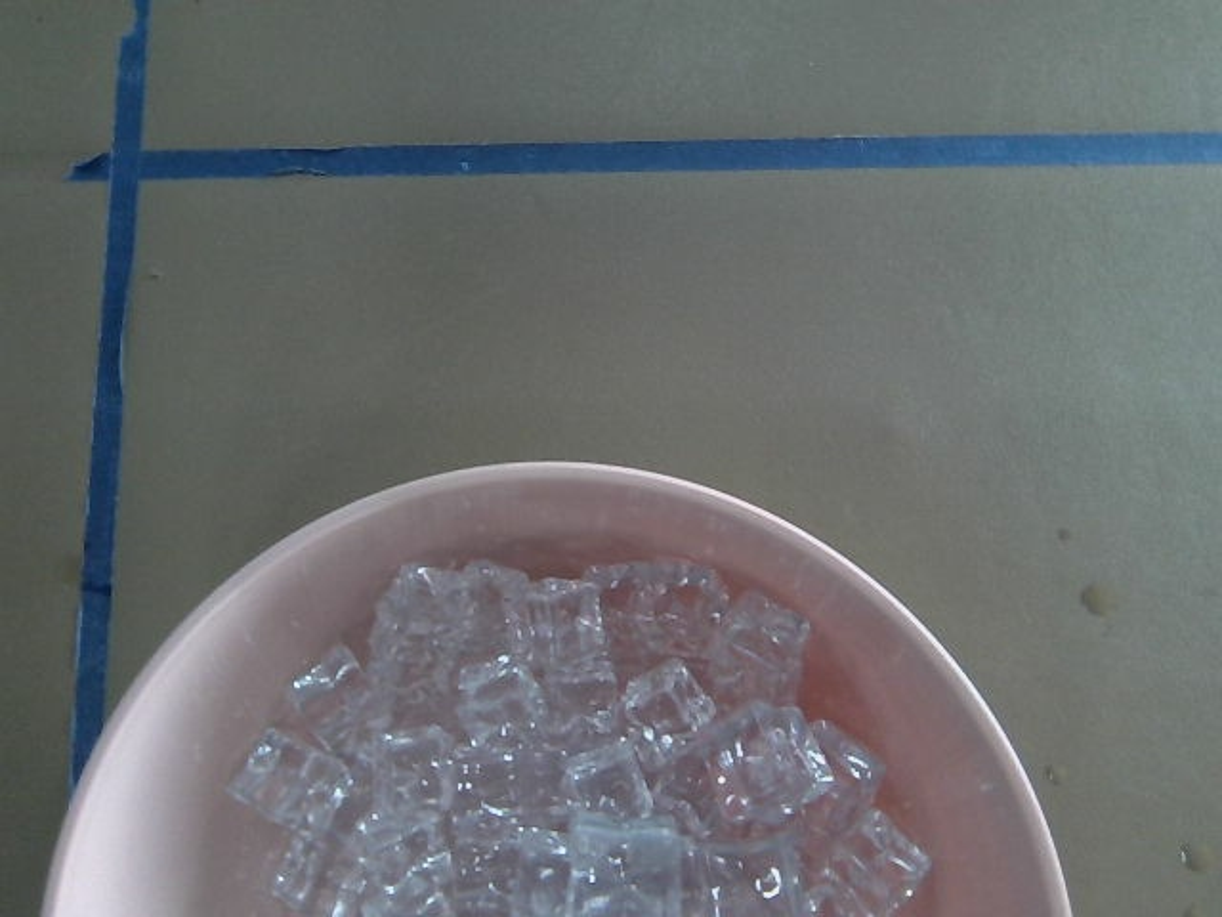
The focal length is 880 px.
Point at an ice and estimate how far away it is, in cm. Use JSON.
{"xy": [669, 705], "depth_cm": 22.6}
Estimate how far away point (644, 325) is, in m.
0.28
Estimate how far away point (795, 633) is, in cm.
22.0
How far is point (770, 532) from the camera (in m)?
0.18
